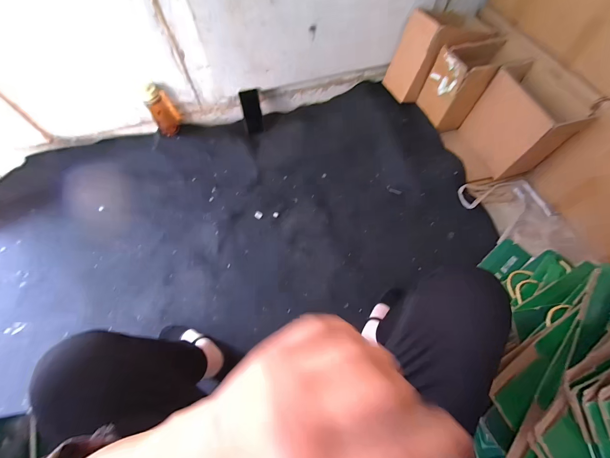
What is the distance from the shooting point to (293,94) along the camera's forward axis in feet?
3.856

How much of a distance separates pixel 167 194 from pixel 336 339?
106.4 centimetres

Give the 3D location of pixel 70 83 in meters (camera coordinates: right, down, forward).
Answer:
(-0.915, -0.568, 1.057)

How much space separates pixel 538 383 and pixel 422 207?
0.550 m

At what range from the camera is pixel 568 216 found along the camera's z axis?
0.918 m

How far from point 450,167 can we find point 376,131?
1.022ft

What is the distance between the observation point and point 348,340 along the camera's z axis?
139mm

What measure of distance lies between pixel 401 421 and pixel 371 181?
945 millimetres

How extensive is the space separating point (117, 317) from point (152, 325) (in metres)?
0.136

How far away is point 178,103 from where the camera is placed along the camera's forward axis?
1.101 m

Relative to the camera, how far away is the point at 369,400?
117 mm

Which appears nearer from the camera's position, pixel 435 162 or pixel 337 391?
pixel 337 391

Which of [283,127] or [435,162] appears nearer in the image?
[435,162]

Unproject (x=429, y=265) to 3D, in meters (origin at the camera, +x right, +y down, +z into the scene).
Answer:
(0.398, 0.116, 0.868)

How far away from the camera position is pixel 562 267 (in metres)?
0.760

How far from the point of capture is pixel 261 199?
995 millimetres

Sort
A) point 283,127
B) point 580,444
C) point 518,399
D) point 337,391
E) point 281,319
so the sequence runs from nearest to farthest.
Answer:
point 337,391 → point 580,444 → point 518,399 → point 281,319 → point 283,127

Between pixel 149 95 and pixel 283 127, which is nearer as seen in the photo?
pixel 149 95

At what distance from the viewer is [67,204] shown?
3.413 feet

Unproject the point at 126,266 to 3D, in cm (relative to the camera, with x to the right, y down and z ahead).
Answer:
(-60.3, 12.5, 91.4)

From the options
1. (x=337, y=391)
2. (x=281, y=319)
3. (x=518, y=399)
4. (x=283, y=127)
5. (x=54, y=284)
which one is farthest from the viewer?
(x=283, y=127)

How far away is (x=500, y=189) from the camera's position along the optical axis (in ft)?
3.181

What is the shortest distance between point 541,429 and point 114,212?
131.7 cm
